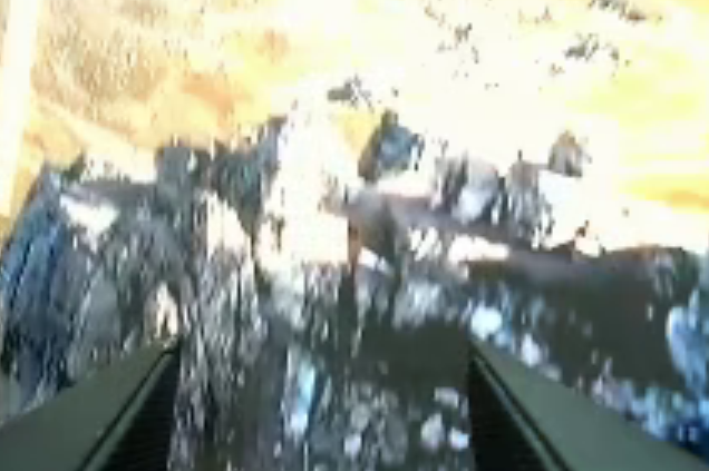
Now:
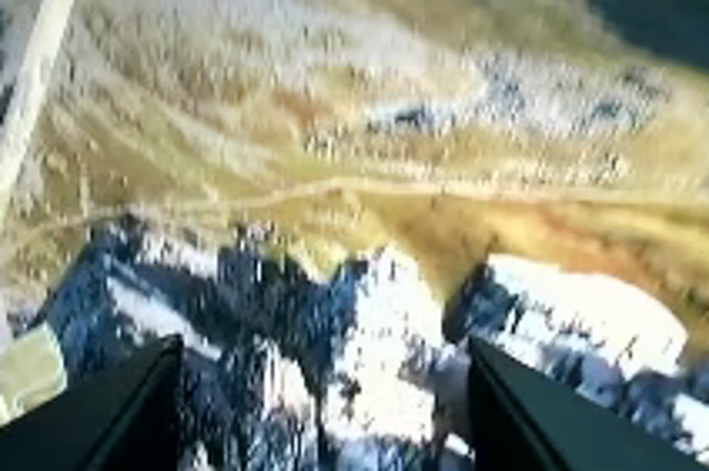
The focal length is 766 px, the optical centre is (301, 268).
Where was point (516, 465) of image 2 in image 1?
on the gripper
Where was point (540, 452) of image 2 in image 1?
on the gripper
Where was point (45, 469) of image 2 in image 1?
on the gripper
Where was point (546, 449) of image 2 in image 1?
on the gripper
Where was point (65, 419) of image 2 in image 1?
on the gripper
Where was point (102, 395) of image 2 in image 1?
on the gripper
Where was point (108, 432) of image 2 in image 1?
on the gripper
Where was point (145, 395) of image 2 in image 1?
on the gripper
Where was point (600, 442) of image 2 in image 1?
on the gripper
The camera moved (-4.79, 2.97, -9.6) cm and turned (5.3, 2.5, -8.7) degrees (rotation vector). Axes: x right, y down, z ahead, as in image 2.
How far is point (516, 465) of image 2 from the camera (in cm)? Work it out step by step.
In image 1: it moves with the camera, so can't triangulate
Depth by eye ≈ 13.7 cm
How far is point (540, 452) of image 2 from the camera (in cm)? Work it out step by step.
In image 1: it moves with the camera, so can't triangulate
Depth by eye ≈ 12.6 cm
